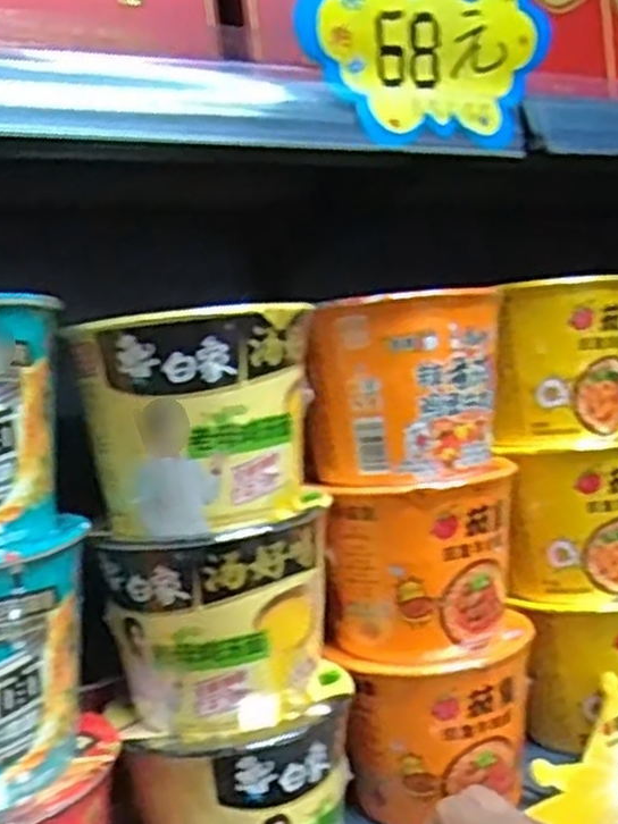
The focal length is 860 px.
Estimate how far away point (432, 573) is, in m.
0.48
